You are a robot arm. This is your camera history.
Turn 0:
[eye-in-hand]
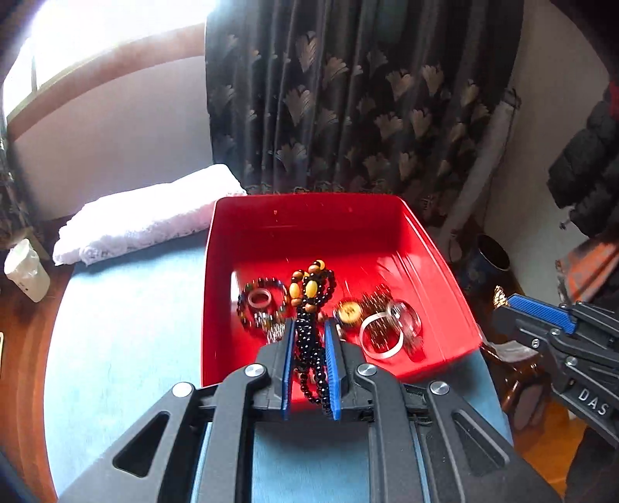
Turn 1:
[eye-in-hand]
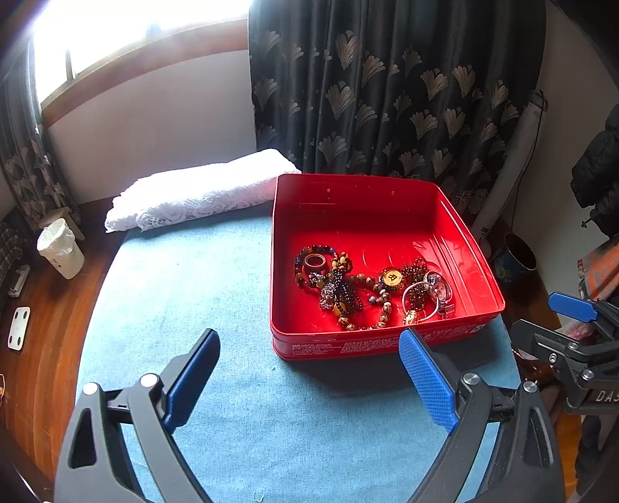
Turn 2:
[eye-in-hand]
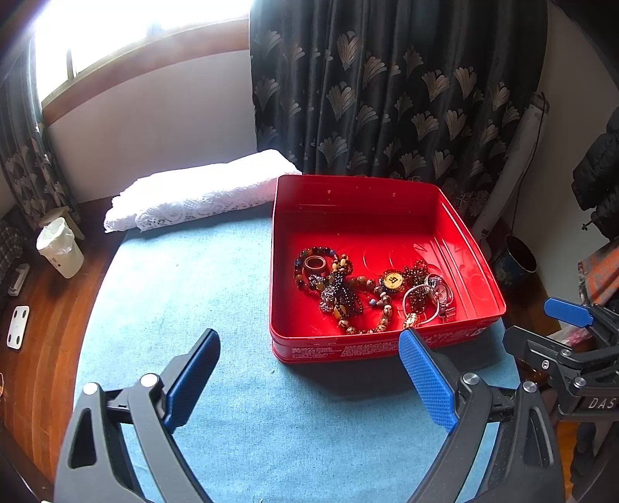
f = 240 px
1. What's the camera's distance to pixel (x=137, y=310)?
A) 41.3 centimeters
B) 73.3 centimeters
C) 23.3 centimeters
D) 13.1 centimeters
C) 23.3 centimeters
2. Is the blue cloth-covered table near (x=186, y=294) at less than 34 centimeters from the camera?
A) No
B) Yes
B) Yes
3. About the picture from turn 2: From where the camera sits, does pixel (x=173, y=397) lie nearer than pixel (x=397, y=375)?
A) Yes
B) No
A) Yes
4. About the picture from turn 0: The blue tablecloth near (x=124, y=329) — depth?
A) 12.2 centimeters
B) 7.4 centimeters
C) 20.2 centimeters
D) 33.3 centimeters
C) 20.2 centimeters
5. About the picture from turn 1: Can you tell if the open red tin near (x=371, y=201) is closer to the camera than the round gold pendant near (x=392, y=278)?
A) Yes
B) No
B) No
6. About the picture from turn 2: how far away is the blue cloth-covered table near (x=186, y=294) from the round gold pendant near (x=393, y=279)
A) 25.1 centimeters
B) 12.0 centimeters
A) 25.1 centimeters
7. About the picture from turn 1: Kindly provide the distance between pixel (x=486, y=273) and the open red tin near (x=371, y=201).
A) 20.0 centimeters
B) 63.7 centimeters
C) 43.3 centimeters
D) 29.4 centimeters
A) 20.0 centimeters
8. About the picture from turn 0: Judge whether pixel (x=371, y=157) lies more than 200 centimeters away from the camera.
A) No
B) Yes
A) No
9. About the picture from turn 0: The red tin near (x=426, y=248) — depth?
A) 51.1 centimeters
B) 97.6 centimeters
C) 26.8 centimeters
C) 26.8 centimeters
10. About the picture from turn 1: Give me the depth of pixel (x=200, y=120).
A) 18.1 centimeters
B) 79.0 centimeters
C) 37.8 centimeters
B) 79.0 centimeters
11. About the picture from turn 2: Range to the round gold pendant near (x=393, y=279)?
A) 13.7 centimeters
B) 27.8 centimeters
B) 27.8 centimeters
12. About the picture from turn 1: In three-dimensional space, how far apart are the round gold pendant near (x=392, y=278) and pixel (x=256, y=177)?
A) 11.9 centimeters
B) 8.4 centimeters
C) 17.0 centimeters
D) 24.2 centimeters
D) 24.2 centimeters
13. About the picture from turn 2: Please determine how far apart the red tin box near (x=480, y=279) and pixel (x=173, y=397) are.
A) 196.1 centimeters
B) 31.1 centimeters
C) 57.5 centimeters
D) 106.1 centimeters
B) 31.1 centimeters
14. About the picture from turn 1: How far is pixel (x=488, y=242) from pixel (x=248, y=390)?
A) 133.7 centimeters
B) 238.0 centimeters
A) 133.7 centimeters
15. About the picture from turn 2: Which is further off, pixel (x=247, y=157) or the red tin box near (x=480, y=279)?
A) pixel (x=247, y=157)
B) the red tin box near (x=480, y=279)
A) pixel (x=247, y=157)
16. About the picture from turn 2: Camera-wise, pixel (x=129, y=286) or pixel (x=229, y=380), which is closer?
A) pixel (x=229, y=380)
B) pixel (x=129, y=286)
A) pixel (x=229, y=380)
